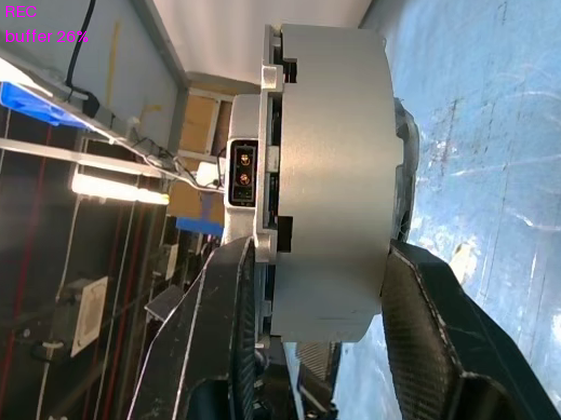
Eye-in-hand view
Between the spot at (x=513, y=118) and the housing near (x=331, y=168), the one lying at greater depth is the spot at (x=513, y=118).
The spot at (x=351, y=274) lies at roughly 3.8 in from the camera.
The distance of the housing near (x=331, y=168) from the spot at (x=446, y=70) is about 12.7 in.
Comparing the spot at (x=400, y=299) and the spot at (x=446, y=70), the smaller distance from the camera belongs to the spot at (x=400, y=299).
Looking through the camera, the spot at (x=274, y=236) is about 3.7 in away.
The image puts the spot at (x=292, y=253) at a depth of 3.7 in.
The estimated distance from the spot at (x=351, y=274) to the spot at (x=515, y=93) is 8.6 in.
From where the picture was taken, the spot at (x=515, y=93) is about 10.0 in away.
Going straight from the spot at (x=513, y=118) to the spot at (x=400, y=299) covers 8.3 in.
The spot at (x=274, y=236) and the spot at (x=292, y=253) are 0.2 in apart.
